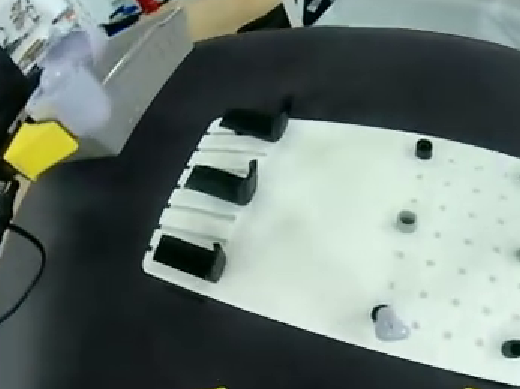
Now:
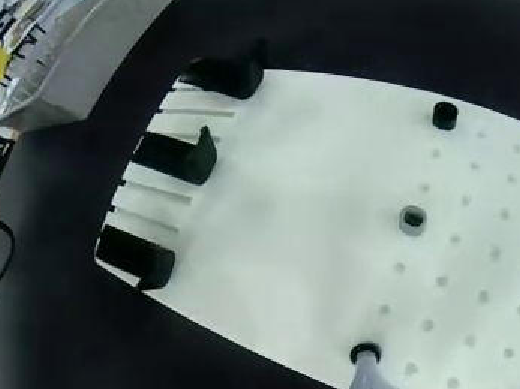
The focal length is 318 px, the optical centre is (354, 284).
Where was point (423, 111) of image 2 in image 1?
[408, 147]
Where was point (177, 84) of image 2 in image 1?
[212, 128]
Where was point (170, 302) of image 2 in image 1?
[218, 295]
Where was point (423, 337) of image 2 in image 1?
[420, 302]
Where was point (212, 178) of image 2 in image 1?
[253, 201]
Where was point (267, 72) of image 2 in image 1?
[290, 121]
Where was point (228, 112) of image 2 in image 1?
[261, 152]
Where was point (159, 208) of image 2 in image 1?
[207, 225]
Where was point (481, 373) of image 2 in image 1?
[467, 326]
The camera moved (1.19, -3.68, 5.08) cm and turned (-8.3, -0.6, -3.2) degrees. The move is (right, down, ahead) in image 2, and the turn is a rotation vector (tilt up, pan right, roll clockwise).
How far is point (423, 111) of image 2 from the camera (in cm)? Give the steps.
Same point in image 1: (408, 147)
Lens distortion: too large to triangulate
Depth ≈ 14.7 cm
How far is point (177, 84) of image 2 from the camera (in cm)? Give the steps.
Same point in image 1: (212, 128)
Lens distortion: too large to triangulate
Depth ≈ 17.7 cm
